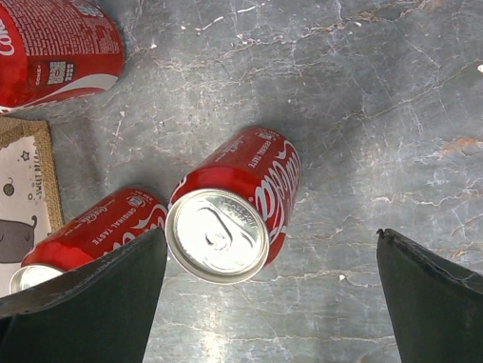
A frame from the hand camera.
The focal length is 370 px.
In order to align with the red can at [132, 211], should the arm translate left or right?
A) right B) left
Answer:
B
